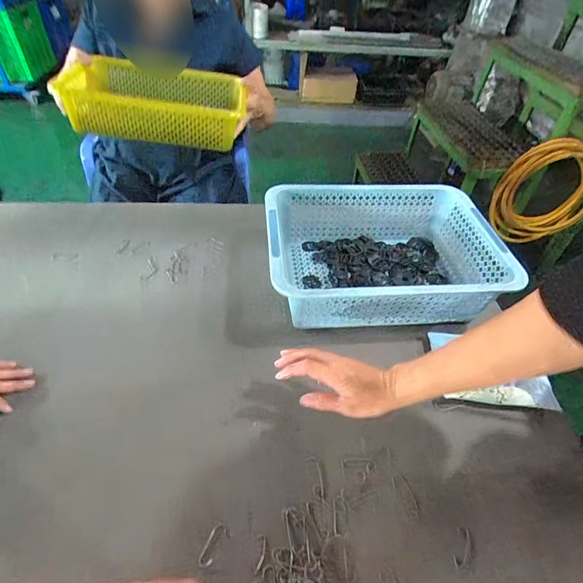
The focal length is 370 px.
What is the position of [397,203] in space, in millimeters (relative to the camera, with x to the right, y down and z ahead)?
(218, -181, 761)

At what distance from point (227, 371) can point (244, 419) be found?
0.079m

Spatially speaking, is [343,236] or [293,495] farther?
[343,236]

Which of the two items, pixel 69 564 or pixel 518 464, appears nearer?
pixel 69 564

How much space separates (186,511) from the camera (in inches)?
16.70

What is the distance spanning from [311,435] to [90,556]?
27.7 centimetres

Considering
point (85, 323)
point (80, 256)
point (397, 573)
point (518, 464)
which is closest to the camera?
point (397, 573)

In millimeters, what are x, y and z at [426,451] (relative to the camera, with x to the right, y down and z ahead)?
(177, 211, 485)

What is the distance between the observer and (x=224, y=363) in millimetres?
554

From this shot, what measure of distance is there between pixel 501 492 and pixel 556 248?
4.543 feet

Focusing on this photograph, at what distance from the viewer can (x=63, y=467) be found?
0.452 metres

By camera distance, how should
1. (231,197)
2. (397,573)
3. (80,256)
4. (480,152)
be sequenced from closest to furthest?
(397,573) < (80,256) < (231,197) < (480,152)

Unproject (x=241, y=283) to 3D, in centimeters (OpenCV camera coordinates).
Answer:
(-9.4, -1.5, 69.1)

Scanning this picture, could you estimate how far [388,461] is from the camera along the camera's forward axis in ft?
1.553

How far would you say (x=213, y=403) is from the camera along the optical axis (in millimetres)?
507

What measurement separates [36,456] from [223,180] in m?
0.951

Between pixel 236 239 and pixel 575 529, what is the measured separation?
695mm

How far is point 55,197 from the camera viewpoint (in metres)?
2.420

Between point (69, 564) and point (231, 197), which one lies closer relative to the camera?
point (69, 564)

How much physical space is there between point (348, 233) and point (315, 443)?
0.451 meters

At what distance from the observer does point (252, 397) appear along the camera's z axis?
0.522 m

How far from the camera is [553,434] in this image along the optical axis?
503 millimetres

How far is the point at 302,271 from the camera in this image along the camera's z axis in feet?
2.348
